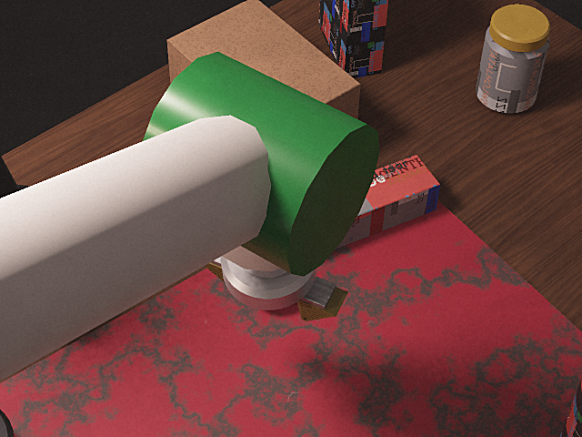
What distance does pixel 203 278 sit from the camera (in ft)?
3.364

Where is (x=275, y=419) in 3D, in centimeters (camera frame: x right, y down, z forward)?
(-1.2, 15.9, 93.5)

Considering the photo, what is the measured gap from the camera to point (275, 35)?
43.72 inches

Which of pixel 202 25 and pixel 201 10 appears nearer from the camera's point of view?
pixel 202 25

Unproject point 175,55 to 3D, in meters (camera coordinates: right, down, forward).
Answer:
(-0.109, -0.152, 1.108)

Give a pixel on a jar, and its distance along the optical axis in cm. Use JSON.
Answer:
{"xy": [513, 58], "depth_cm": 110.7}

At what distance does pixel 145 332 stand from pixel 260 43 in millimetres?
299

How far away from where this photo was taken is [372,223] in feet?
3.434

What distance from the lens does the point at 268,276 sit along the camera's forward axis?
820mm

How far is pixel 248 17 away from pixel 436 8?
247 millimetres

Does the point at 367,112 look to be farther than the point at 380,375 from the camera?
Yes

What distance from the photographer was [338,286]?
3.353ft

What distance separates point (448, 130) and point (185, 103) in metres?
0.497

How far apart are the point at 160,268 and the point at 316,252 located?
150mm

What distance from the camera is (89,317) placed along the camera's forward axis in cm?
56.9

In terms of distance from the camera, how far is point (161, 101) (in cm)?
70.9

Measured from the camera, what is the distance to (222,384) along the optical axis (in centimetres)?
95.5

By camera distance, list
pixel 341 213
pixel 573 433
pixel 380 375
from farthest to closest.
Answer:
pixel 380 375, pixel 573 433, pixel 341 213
